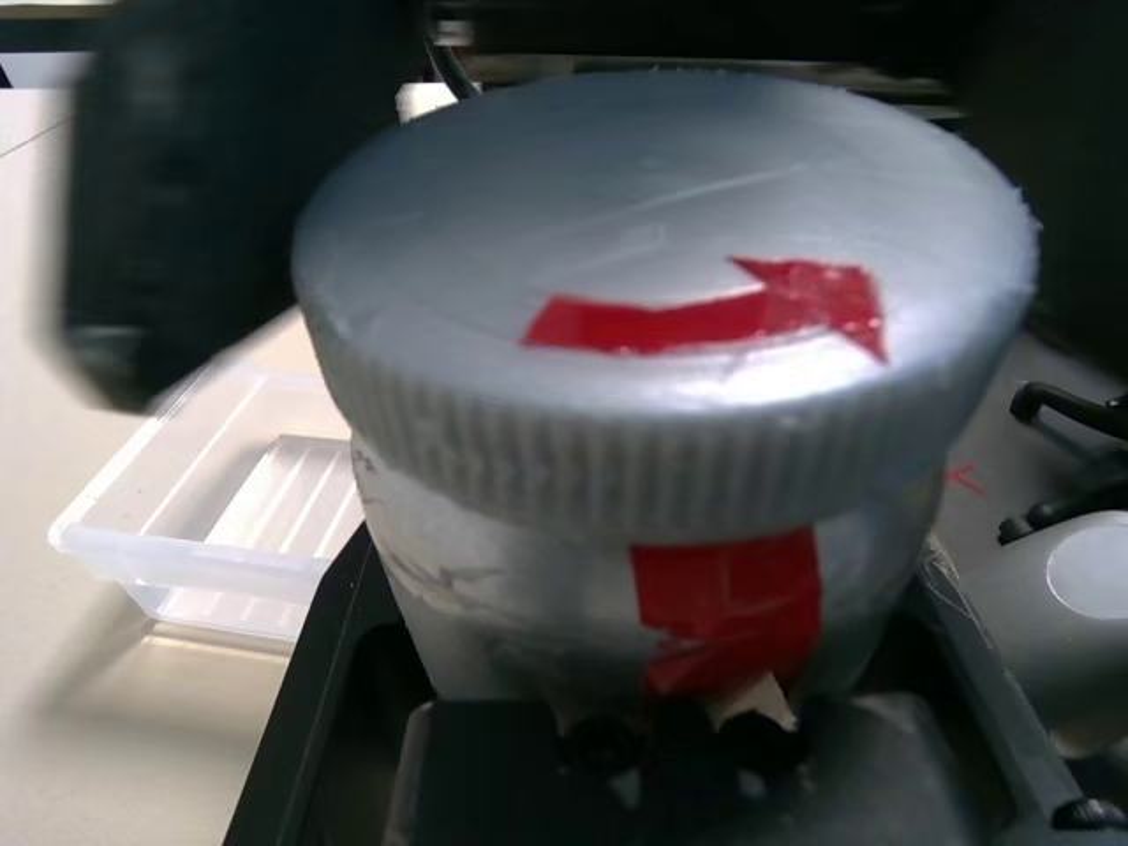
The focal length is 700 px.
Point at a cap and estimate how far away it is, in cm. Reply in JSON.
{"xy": [644, 307], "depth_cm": 5.3}
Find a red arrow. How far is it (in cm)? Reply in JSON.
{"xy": [804, 295], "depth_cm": 5.3}
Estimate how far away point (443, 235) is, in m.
0.06
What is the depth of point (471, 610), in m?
0.07
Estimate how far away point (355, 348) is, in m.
0.05
